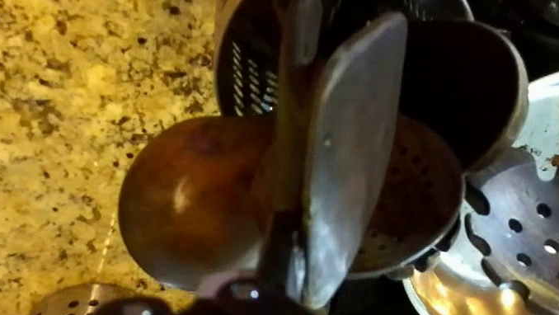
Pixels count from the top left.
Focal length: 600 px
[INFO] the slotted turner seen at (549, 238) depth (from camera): 0.249 meters
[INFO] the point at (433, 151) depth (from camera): 0.245 meters
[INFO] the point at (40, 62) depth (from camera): 0.443 meters
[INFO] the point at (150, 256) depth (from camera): 0.263 meters
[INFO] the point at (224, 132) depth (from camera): 0.258 meters
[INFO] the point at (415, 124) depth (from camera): 0.256 meters
